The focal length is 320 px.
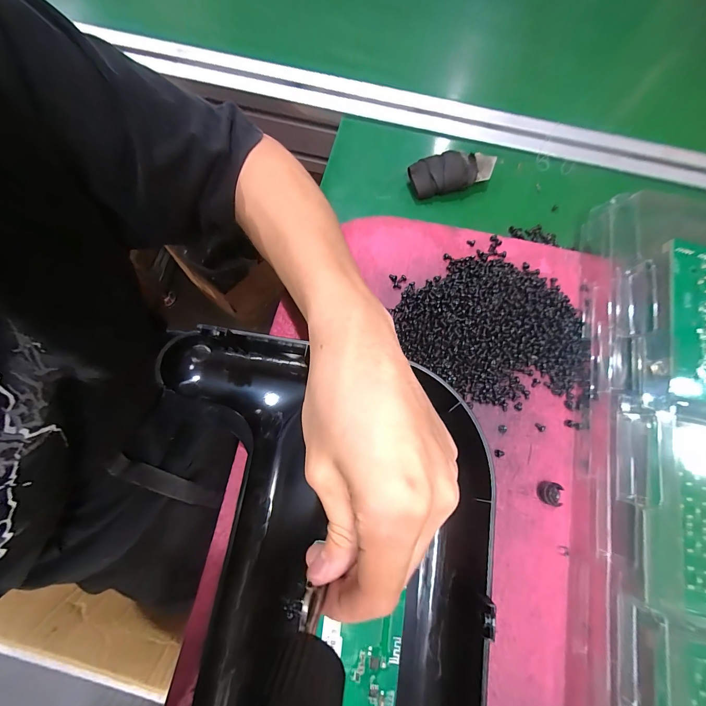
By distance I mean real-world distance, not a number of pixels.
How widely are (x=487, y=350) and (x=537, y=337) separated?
4.1 cm

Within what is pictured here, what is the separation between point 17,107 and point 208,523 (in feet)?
1.343

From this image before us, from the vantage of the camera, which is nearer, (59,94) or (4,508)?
(59,94)

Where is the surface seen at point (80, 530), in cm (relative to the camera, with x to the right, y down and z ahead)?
(-29.0, 18.8, 33.9)

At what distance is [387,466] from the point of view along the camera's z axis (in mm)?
117

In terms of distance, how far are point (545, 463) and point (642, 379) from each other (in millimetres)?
82

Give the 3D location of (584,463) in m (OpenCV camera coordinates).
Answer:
(0.160, 0.077, 0.220)

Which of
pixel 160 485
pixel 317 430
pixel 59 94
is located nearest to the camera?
pixel 317 430

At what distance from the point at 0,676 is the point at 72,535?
502mm

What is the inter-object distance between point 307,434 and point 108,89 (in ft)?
0.743

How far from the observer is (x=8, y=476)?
0.729 feet

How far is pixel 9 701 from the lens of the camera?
508 mm

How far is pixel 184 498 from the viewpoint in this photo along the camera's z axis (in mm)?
380

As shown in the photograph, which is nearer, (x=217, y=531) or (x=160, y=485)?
(x=217, y=531)

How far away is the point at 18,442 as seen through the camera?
0.219m

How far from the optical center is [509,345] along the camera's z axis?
9.07 inches

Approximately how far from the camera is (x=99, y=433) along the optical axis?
313 mm

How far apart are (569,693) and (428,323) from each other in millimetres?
239

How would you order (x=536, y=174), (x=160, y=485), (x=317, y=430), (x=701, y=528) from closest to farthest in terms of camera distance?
(x=317, y=430) < (x=701, y=528) < (x=536, y=174) < (x=160, y=485)

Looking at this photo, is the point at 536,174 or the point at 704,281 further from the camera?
the point at 536,174

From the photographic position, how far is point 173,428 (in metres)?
0.380

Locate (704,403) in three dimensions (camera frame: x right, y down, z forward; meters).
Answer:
(0.214, 0.031, 0.194)

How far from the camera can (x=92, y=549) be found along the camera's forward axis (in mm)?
349
